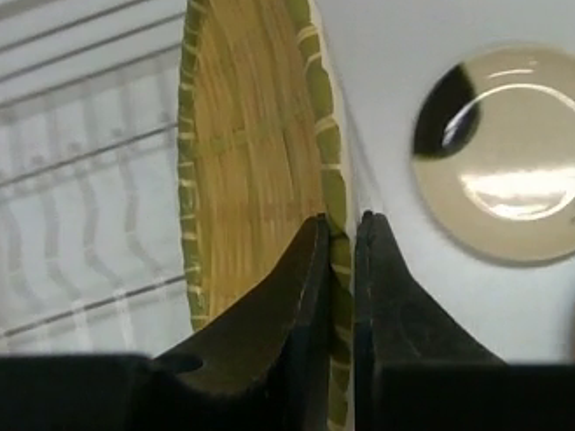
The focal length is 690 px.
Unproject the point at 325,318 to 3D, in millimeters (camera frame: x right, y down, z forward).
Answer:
(5, 13, 93)

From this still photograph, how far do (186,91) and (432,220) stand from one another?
25.0 cm

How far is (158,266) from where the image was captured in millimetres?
520

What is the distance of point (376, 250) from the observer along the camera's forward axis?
0.388ft

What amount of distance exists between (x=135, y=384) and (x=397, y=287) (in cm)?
7.0

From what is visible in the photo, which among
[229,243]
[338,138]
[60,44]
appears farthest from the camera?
[60,44]

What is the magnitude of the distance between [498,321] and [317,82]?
0.354 metres

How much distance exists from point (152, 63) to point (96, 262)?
15.8cm

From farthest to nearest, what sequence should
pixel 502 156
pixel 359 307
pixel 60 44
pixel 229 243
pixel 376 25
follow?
pixel 60 44, pixel 376 25, pixel 502 156, pixel 229 243, pixel 359 307

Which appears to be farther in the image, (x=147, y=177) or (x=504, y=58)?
(x=147, y=177)

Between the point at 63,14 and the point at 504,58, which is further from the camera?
the point at 63,14

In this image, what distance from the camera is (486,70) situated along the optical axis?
0.473 m

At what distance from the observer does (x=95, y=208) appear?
540 millimetres

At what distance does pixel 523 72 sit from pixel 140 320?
324 millimetres

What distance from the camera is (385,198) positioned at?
486 millimetres

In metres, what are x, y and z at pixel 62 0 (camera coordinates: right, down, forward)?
(-0.187, -0.179, 0.583)

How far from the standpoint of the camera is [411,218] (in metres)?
0.478

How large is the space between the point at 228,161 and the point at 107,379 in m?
0.216

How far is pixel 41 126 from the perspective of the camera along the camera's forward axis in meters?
0.563

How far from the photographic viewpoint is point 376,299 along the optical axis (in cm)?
9.6

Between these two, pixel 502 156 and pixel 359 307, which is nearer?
pixel 359 307

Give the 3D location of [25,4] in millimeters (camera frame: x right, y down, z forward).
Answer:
(-219, -178, 591)

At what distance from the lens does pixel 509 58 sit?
471 millimetres
